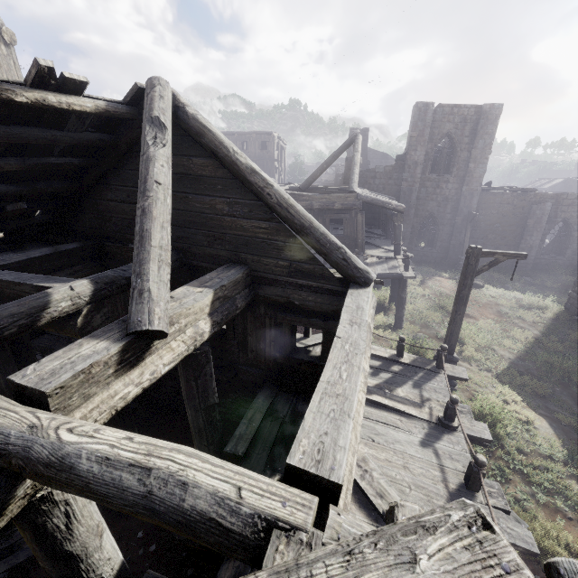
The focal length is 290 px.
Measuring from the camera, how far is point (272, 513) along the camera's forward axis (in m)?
1.59

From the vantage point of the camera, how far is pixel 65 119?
4.81m

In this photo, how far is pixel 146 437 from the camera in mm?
2027

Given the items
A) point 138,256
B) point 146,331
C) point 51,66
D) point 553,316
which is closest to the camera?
point 146,331

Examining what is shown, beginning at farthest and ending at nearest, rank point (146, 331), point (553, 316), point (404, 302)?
point (553, 316)
point (404, 302)
point (146, 331)

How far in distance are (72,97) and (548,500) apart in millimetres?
11981

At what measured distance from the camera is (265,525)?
5.13 feet

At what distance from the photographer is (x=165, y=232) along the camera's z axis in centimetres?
385

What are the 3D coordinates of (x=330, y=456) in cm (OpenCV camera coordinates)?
(29, 117, 202)

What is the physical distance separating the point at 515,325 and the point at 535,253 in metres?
13.4

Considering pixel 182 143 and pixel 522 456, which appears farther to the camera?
pixel 522 456

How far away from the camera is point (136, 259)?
3553mm

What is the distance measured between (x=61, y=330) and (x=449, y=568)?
5353 millimetres

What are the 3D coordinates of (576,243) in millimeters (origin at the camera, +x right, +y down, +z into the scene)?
(23063, -3657, 23172)

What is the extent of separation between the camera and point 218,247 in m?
6.16

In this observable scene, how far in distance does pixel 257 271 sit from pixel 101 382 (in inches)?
141

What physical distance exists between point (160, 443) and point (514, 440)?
926 cm

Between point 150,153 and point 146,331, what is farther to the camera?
point 150,153

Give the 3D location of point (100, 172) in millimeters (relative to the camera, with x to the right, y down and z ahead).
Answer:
(-4108, -2551, 6305)

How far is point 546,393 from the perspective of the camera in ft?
35.1

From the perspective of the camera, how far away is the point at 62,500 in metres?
2.62

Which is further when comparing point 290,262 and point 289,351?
point 289,351

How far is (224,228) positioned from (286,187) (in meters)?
14.2
